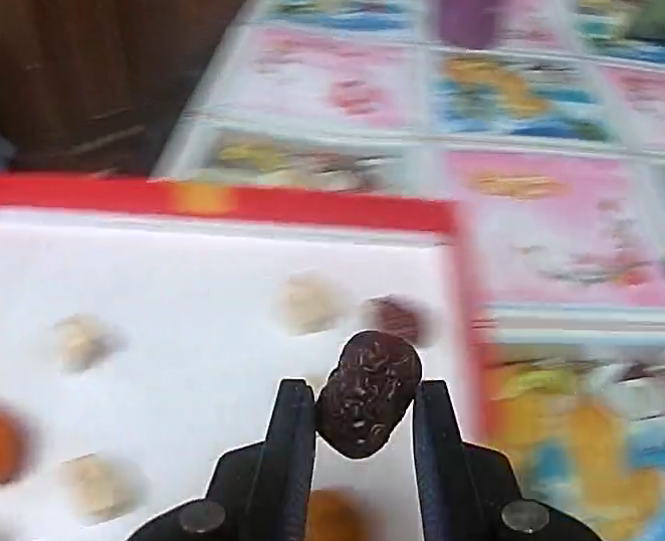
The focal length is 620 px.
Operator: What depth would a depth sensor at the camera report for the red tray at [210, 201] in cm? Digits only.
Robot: 30.2
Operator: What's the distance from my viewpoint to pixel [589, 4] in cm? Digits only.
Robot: 54.9
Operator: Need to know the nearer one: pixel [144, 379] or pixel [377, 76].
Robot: pixel [144, 379]
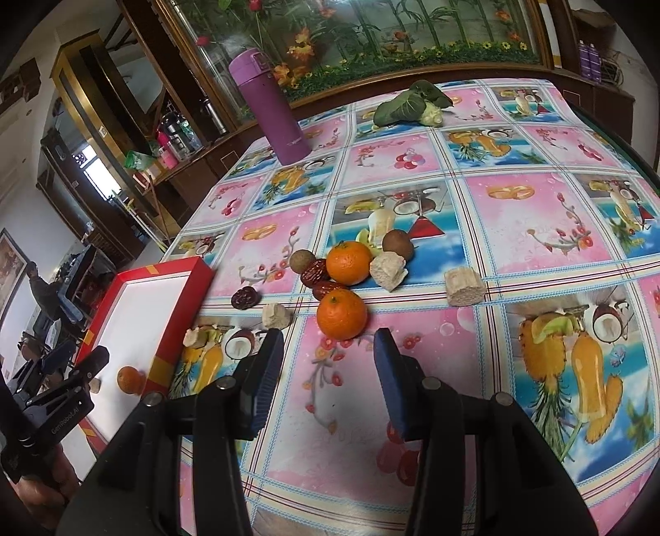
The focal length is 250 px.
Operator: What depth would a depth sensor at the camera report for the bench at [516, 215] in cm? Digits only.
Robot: 17.4
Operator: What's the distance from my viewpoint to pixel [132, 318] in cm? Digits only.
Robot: 28.9
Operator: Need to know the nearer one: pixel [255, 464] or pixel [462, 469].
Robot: pixel [462, 469]
